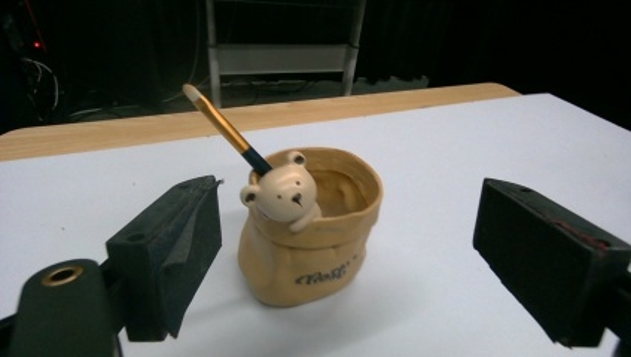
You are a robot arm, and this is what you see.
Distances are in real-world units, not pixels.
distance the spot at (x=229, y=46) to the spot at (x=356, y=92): 39.2 inches
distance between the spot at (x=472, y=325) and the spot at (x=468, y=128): 11.6 inches
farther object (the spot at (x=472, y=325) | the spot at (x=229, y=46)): the spot at (x=229, y=46)
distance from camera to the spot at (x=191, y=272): 3.0 inches
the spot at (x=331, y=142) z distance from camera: 14.4 inches
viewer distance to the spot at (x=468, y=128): 17.0 inches
